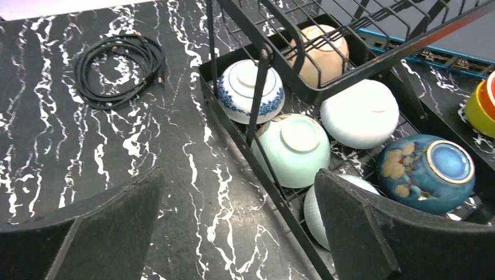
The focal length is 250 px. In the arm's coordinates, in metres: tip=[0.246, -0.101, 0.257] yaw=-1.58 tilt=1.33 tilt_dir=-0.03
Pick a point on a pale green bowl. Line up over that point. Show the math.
Pale green bowl: pixel (297, 149)
Spot straight below the gripper: (231, 227)
Gap right in the image ≈ 0.083 m
Gap up in the image ≈ 0.087 m
Image right, in the arm's axes = (cos(yaw), sin(yaw)) = (cos(-1.58), sin(-1.58)) = (-0.009, -1.000)
Image up, in the arm's axes = (-sin(yaw), cos(yaw)) = (1.000, -0.009)
Move = gap right * image right + gap up * image up = 0.083 * (-0.009, -1.000) + 0.087 * (1.000, -0.009) = (0.086, -0.084) m
Target = tip + move = (0.246, -0.101) + (0.086, -0.084) = (0.332, -0.185) m
Distance to move = sqrt(0.086^2 + (-0.084)^2) = 0.120 m
Already lined up (within 0.02 m)? 0.120 >= 0.02, so no
